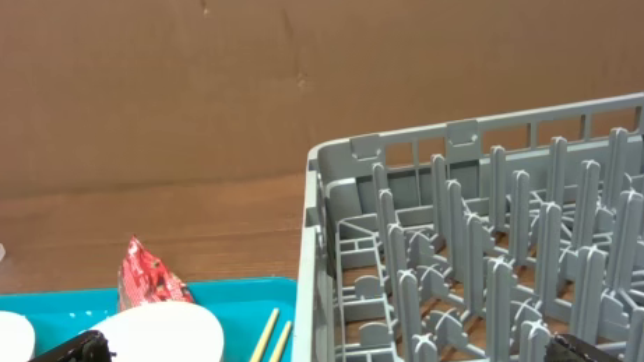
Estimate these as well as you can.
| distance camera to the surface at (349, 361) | 12 in |
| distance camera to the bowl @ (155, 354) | 13 in |
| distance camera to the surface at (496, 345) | 11 in |
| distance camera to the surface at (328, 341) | 10 in |
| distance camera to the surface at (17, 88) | 26 in |
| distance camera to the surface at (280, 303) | 16 in |
